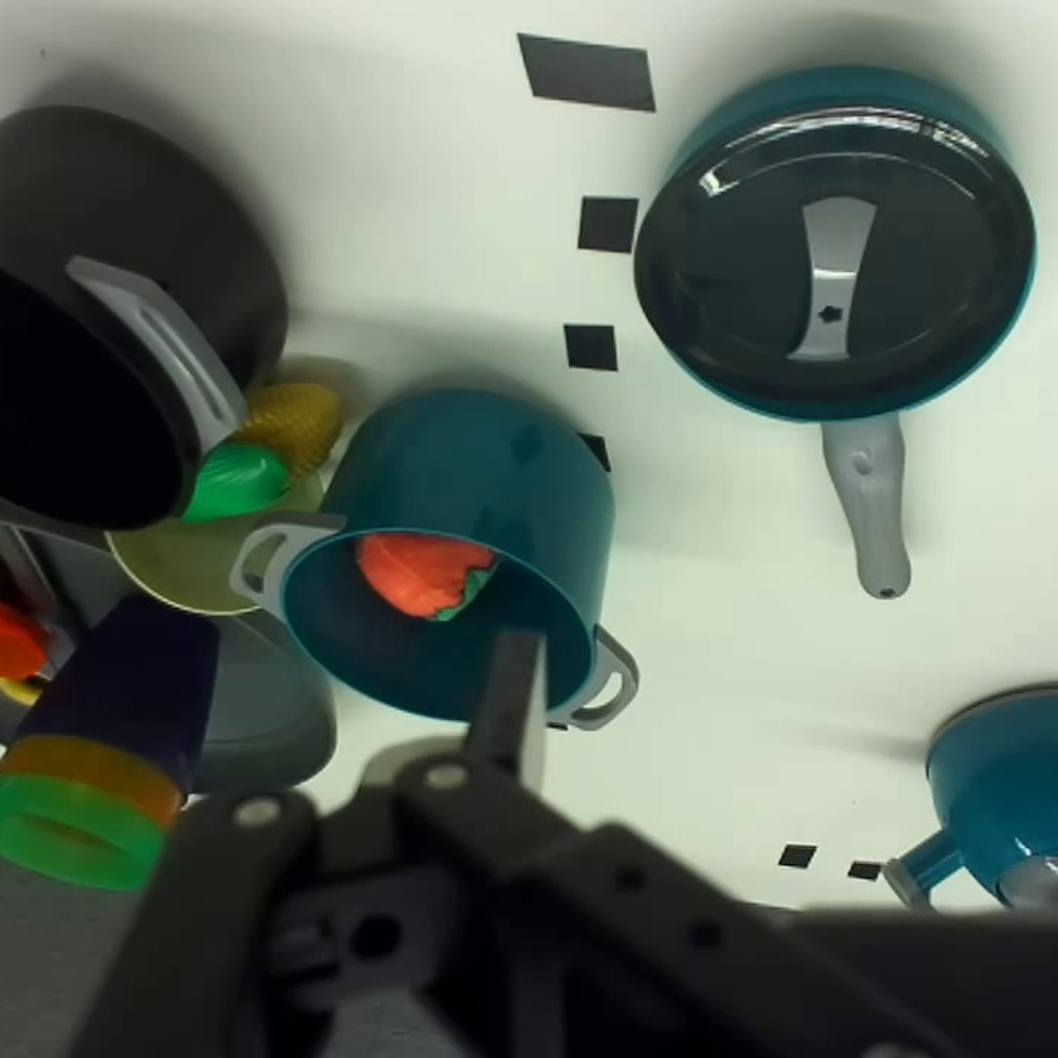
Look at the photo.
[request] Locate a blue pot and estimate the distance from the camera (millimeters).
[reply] (500, 478), 366 mm
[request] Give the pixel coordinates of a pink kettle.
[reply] This photo doesn't show any pink kettle.
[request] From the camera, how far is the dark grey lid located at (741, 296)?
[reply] 330 mm.
